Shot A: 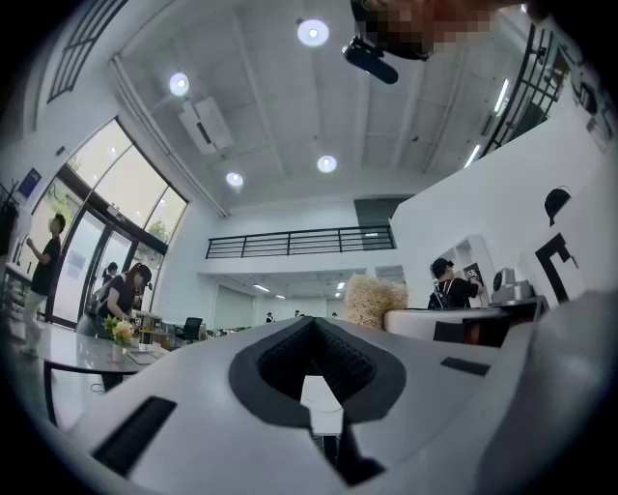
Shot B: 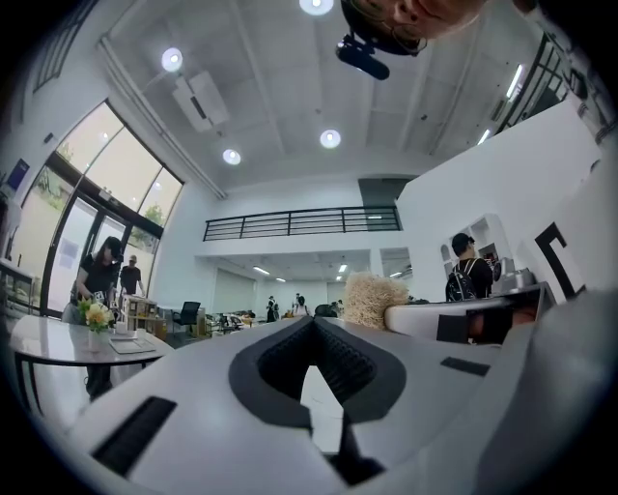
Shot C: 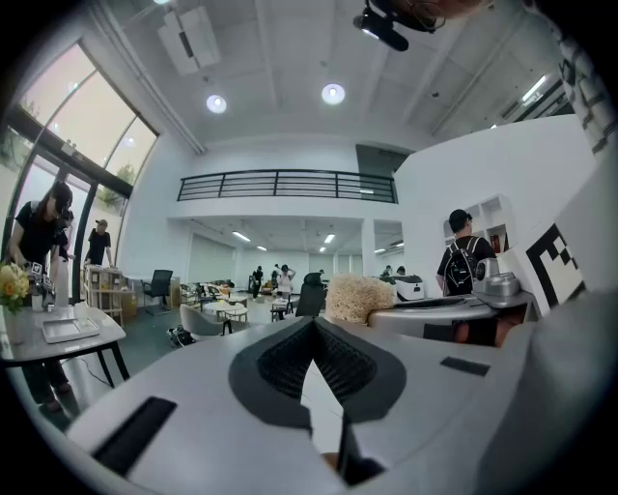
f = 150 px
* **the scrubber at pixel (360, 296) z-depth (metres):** 0.13
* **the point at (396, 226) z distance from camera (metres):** 3.95
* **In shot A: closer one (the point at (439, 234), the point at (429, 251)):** point at (439, 234)
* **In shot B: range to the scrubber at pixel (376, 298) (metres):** 0.13
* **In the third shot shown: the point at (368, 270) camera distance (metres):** 3.10
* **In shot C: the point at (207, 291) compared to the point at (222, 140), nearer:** point at (222, 140)
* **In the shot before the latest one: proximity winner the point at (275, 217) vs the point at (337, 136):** point at (337, 136)
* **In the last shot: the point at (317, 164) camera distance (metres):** 3.71
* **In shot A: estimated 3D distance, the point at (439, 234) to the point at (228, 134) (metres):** 5.41
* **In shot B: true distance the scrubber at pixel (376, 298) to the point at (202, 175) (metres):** 5.71
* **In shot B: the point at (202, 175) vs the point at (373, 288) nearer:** point at (373, 288)
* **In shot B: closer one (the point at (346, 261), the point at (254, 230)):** point at (254, 230)
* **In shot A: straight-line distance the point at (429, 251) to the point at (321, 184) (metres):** 4.08
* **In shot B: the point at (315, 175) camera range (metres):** 4.50
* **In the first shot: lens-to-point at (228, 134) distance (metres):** 3.07
